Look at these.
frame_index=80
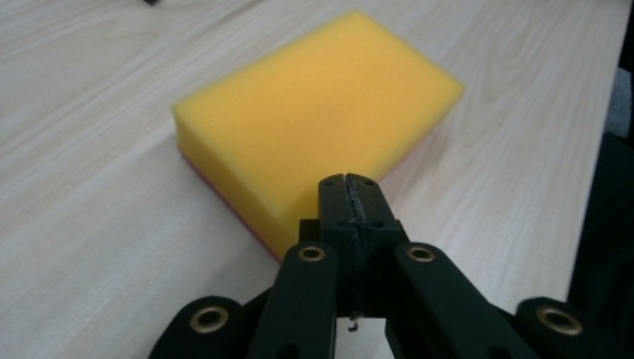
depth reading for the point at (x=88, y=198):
12.6 cm
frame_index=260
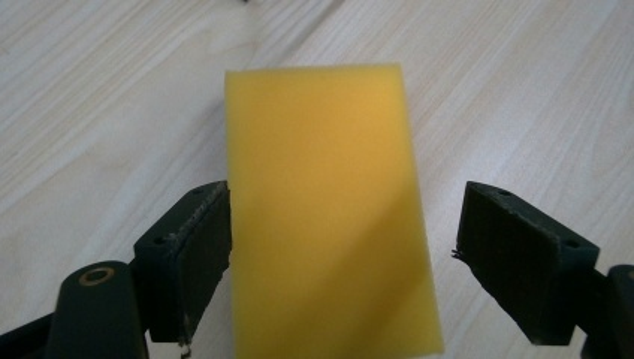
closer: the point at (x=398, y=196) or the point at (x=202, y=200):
the point at (x=202, y=200)
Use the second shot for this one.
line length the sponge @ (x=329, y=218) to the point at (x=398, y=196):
2.6 cm
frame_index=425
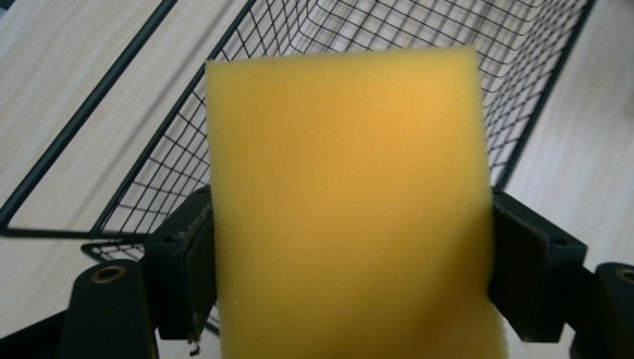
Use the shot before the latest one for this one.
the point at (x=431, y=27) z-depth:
16.5 cm
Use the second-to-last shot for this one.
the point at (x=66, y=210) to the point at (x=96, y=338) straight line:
11.7 cm
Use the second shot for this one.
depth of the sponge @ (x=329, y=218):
11.6 cm
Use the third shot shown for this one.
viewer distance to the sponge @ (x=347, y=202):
7.8 cm
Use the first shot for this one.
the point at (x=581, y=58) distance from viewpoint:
23.5 cm
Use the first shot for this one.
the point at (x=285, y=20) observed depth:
19.8 cm
